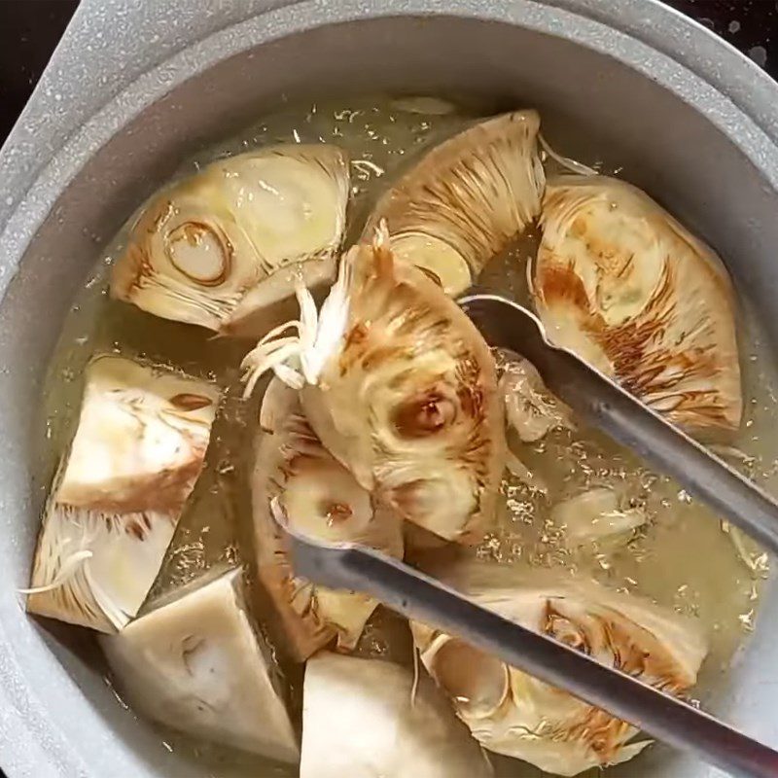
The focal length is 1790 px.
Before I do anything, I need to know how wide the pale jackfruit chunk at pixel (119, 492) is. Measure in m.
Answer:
0.033 m
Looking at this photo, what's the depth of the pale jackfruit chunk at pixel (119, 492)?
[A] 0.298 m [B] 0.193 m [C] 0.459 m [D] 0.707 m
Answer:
C
